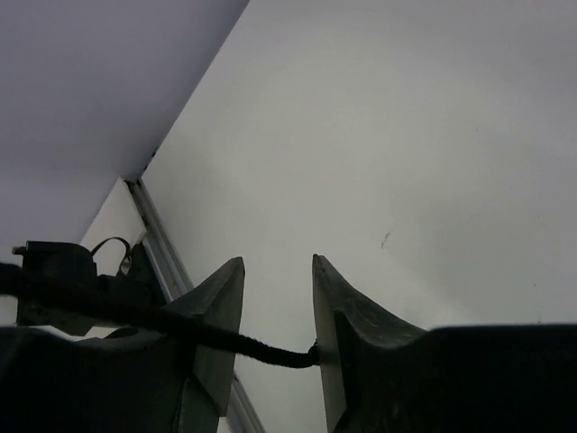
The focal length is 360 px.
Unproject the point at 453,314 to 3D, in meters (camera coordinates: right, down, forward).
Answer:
(0.104, 0.060, 0.224)

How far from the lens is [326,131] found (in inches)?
13.65

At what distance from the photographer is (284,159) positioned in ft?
1.23

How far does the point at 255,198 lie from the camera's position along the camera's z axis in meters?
0.39

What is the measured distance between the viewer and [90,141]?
598 millimetres

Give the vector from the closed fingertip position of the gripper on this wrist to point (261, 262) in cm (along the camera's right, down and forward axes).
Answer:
(-2.3, 2.3, 20.3)

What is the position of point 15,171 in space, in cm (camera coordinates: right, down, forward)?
(-44.4, -7.6, 56.9)

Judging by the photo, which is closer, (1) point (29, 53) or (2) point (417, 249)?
(2) point (417, 249)

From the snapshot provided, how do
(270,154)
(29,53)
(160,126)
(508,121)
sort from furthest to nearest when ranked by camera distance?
1. (160,126)
2. (29,53)
3. (270,154)
4. (508,121)

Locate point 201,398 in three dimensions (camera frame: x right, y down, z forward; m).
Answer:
(-0.020, 0.040, 0.080)

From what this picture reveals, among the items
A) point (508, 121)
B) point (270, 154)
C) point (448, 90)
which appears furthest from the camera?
point (270, 154)

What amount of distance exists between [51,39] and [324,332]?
1.978 ft

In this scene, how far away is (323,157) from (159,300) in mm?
272

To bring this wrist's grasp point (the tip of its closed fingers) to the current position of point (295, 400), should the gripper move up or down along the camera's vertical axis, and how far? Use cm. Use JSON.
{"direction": "down", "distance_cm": 12.5}

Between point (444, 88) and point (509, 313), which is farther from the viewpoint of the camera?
point (444, 88)

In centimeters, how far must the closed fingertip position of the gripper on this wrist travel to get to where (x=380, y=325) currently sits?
7.5

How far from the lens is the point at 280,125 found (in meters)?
0.40

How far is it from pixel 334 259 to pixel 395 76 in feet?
0.56

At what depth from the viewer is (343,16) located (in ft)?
1.25

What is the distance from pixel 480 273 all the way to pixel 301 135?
0.22m

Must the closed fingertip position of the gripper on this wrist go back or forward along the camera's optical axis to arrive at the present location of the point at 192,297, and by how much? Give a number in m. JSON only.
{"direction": "back", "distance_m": 0.049}

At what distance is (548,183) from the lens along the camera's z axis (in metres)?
0.21

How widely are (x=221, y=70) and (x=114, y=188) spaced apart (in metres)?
0.30

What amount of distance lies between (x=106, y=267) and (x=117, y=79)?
30.3 centimetres

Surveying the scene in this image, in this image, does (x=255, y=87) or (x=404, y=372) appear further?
(x=255, y=87)

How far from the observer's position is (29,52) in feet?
1.63

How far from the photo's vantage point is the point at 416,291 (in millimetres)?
244
